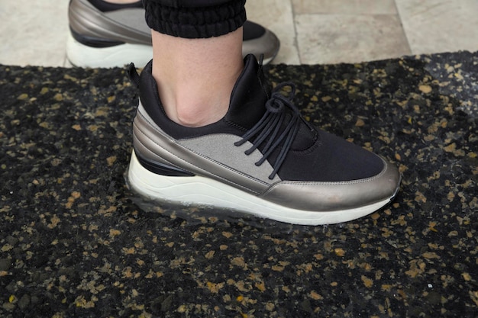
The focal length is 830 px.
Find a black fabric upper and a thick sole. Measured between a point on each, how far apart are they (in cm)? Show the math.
Black fabric upper: at (250, 110), depth ~ 81.1 cm
Thick sole: at (230, 197), depth ~ 85.6 cm
Difference across the image ~ 8.9 cm
Depth difference = 85.6 - 81.1 = 4.5 cm
Total distance = sqrt(difference across the image**2 + depth difference**2) = sqrt(8.9**2 + 4.5**2) = 10.0 cm
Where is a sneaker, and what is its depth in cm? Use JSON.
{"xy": [255, 158], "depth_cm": 82.3}
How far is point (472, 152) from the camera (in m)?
0.926
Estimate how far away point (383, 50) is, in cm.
113.2
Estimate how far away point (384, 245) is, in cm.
83.1
